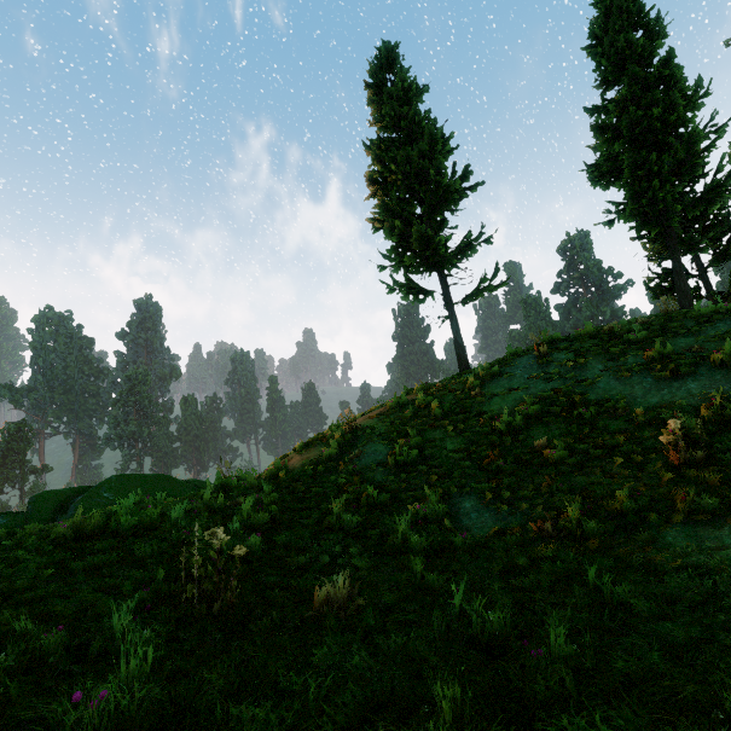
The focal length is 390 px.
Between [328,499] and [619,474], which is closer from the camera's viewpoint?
[619,474]

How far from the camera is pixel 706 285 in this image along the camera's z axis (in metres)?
21.0

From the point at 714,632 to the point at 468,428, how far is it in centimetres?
703

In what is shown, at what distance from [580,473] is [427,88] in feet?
61.7

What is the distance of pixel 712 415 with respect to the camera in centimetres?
643

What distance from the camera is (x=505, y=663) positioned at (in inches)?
89.4

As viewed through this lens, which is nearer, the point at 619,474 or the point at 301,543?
the point at 301,543

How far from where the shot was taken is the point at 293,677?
7.14ft

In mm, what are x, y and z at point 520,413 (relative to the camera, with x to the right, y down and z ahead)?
(3694, 1167, 9124)

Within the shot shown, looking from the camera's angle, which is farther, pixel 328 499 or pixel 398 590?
pixel 328 499

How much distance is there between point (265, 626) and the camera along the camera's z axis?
296cm

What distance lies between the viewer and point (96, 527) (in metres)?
5.58

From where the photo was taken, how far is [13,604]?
3.63m

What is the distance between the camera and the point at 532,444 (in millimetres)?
7955

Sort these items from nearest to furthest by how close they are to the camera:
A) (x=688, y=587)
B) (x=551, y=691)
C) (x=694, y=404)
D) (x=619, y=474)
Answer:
1. (x=551, y=691)
2. (x=688, y=587)
3. (x=619, y=474)
4. (x=694, y=404)

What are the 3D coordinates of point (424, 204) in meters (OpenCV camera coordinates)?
(2.67, -7.17, 17.42)

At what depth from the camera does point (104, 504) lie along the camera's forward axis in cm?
1053

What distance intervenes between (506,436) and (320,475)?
444 centimetres

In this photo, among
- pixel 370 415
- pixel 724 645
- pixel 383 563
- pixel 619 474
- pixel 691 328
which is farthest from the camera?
pixel 370 415

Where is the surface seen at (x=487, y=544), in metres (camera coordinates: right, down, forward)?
(1.54, 2.26, 4.79)

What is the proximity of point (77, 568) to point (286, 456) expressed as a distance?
8.34 m

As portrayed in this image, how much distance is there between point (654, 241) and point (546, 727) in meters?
27.4

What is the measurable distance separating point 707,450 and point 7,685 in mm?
7809
